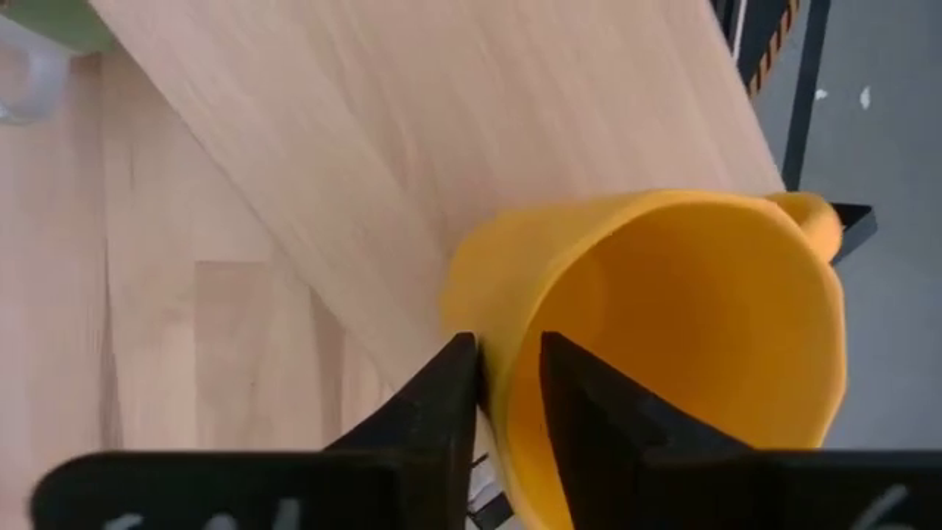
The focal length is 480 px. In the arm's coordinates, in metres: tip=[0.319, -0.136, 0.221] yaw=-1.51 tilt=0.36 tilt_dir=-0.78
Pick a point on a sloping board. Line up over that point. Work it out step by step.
Sloping board: at (393, 118)
Going straight down, the gripper lands at: (438, 289)
Offset right in the picture ≈ -0.016 m
Offset up in the picture ≈ 0.065 m
Picture right, in the arm's axes = (cos(yaw), sin(yaw)) = (cos(-1.51), sin(-1.51)) = (0.061, -0.998)
Picture up, in the arm's axes = (-sin(yaw), cos(yaw)) = (0.998, 0.061)
Move = offset right × picture right + offset up × picture up = -0.016 × (0.061, -0.998) + 0.065 × (0.998, 0.061) = (0.064, 0.020) m
Target = tip + move = (0.319, -0.136) + (0.064, 0.020) = (0.383, -0.116) m
Length of the move = √(0.064² + 0.020²) = 0.067 m
Already lined up (within 0.02 m)? 0.067 ≥ 0.02, so no
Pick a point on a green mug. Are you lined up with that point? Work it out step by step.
Green mug: at (53, 28)
Going straight down, the gripper lands at: (438, 289)
Offset right in the picture ≈ -0.155 m
Offset up in the picture ≈ 0.110 m
Picture right, in the arm's axes = (cos(yaw), sin(yaw)) = (cos(-1.51), sin(-1.51)) = (0.061, -0.998)
Picture up, in the arm's axes = (-sin(yaw), cos(yaw)) = (0.998, 0.061)
Move = offset right × picture right + offset up × picture up = -0.155 × (0.061, -0.998) + 0.110 × (0.998, 0.061) = (0.100, 0.161) m
Target = tip + move = (0.319, -0.136) + (0.100, 0.161) = (0.419, 0.025) m
Length of the move = √(0.100² + 0.161²) = 0.190 m
Lined up (within 0.02 m)? 0.190 ≥ 0.02, so no
